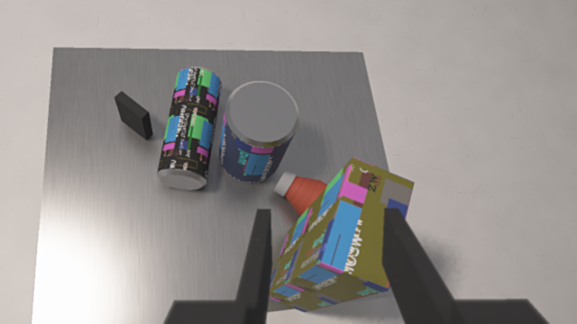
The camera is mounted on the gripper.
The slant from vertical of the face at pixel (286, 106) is 90 degrees.
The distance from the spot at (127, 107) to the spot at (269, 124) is 155 mm.
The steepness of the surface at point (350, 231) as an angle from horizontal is 0 degrees.
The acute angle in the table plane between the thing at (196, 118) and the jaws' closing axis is 86 degrees.
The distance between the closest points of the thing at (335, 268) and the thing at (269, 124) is 65 mm.
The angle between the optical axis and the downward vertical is 25 degrees.
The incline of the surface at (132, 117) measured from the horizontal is 89 degrees.
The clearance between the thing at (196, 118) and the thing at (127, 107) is 17 mm.
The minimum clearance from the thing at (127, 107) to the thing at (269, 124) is 78 mm.
